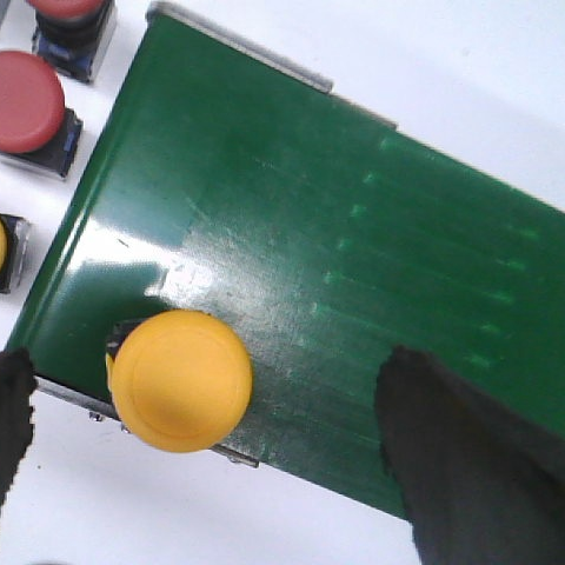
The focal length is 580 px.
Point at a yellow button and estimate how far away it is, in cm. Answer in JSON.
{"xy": [179, 379], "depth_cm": 17.2}
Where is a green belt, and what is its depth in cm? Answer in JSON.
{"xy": [325, 296], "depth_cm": 23.9}
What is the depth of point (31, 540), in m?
0.284
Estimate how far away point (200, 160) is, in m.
0.233
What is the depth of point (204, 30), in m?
0.233
